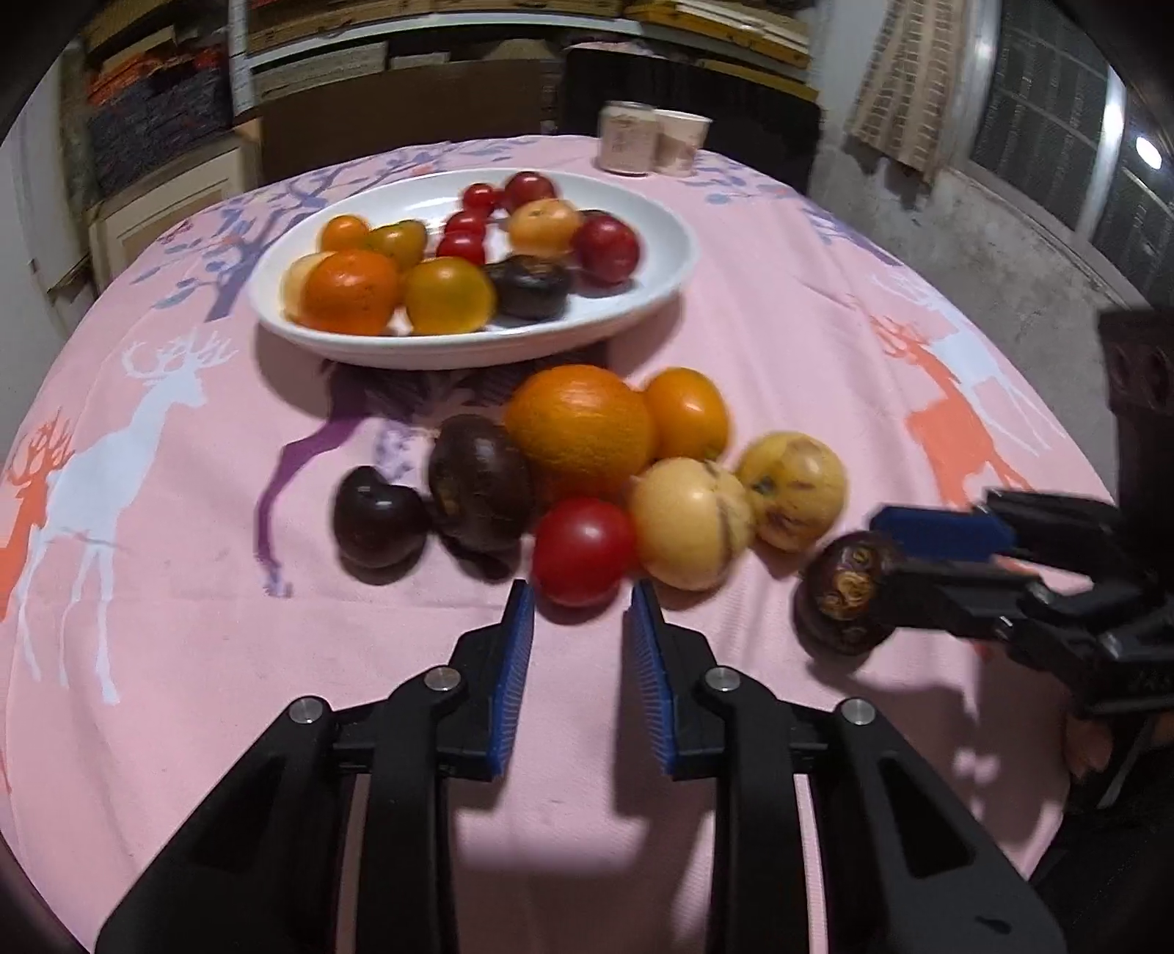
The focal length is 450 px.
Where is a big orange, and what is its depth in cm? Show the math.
Position in the image: (580, 425)
Endpoints: (542, 371), (625, 481)
Apparent size = √((625 - 542)² + (481 - 371)²) = 138 px
Physical size ≈ 4.1 cm
Distance = focal length × physical size / apparent size = 450 × 4.1 / 138 = 13.4 cm
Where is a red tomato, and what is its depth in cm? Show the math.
Position in the image: (585, 544)
Endpoints: (579, 607), (589, 498)
Apparent size = √((589 - 579)² + (607 - 498)²) = 109 px
Physical size ≈ 3.0 cm
Distance = focal length × physical size / apparent size = 450 × 3.0 / 109 = 12.4 cm
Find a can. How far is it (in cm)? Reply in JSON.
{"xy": [629, 127], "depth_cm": 38.0}
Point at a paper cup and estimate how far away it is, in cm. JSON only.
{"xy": [682, 130], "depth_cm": 40.1}
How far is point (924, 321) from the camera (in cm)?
28.8
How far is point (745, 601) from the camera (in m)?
0.14
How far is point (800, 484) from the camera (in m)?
0.13
